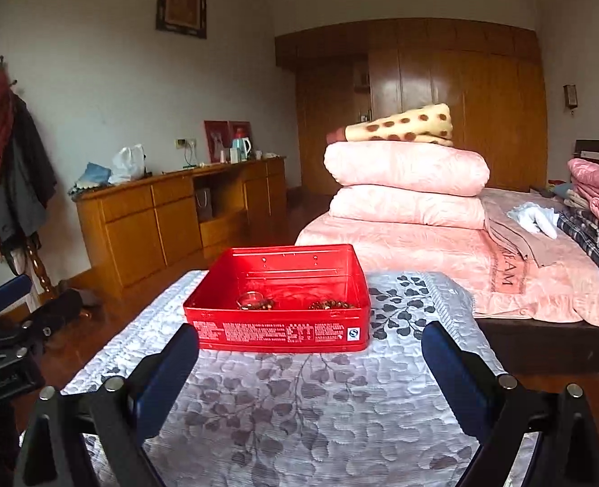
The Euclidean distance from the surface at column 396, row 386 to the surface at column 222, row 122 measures 3.05 m.
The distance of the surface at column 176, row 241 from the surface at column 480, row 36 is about 4.04 m.
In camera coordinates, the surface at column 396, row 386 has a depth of 0.27 m.
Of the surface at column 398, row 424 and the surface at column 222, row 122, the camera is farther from the surface at column 222, row 122.
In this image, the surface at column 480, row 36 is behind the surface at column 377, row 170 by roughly 1.16 m.
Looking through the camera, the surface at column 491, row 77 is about 2.33 m away.
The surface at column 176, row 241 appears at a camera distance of 1.85 m.
